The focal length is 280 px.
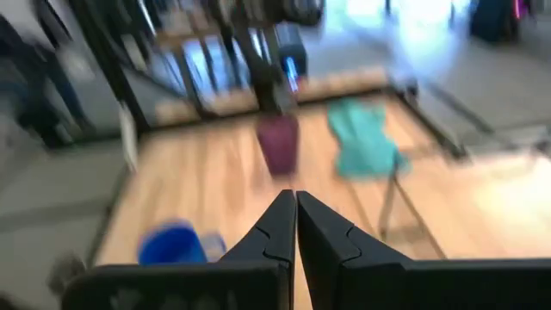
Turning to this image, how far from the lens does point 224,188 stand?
0.600 m

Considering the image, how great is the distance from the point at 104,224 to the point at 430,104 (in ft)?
8.216

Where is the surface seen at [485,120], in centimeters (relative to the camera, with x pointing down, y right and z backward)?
(-25.9, 158.9, -208.1)

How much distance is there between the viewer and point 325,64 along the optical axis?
3.045 m

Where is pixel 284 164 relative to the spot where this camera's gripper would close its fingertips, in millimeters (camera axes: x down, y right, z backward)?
(-1, 13, -477)

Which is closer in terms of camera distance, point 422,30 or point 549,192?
point 549,192

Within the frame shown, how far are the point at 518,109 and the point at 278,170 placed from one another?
2.471m

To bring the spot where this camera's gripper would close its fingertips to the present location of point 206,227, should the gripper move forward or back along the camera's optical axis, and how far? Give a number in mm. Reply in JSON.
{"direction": "forward", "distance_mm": 415}

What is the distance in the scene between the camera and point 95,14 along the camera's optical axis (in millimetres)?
603

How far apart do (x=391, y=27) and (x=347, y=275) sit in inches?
174.33

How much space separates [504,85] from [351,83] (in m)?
2.393

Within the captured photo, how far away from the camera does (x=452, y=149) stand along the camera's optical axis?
24.07 inches

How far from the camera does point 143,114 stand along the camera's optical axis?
0.776 metres

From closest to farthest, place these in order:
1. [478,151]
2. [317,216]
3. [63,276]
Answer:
[317,216], [63,276], [478,151]

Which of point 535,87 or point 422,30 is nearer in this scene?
point 535,87

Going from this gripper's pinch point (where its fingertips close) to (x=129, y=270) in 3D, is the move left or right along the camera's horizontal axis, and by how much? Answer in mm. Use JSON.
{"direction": "left", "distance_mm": 28}

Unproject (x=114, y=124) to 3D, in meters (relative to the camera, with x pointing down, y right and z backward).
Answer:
(-0.093, -0.478, -0.837)

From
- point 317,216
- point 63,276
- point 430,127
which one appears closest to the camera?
point 317,216

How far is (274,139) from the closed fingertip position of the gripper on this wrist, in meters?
0.433

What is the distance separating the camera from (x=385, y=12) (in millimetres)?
3995

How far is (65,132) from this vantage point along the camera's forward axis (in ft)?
2.618

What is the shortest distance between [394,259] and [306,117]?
2.387 ft

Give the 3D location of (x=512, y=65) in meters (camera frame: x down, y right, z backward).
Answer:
(-0.872, 2.308, -2.675)

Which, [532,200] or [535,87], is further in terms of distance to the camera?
[535,87]

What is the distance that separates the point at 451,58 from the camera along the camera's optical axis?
293.3 centimetres

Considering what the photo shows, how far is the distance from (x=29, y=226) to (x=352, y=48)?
3.327m

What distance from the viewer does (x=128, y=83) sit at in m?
0.715
